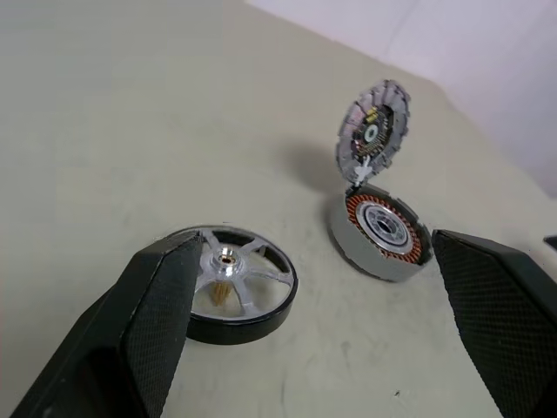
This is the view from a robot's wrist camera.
the spot at <297, 185> camera distance: 0.303 metres.
the silver hub @ <379, 232> distance from lens: 0.262 metres.
depth of the spot at <205, 265>: 0.176 metres.
camera-to-spot at <524, 60> distance: 0.880 metres.
